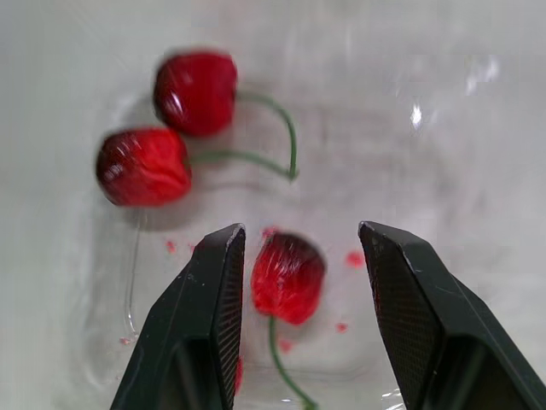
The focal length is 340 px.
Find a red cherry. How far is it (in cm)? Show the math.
Position in the image: (142, 171)
Endpoints: (95, 167), (188, 167)
Apparent size = 188 − 95 = 93 px
Actual size ≈ 3.2 cm
Distance from the camera = focal length × actual size / apparent size = 340 × 3.2 / 93 = 11.7 cm
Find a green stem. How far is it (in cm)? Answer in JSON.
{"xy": [304, 397], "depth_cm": 12.3}
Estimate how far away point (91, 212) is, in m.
0.132
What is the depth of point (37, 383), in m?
0.126
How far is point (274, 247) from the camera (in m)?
0.119
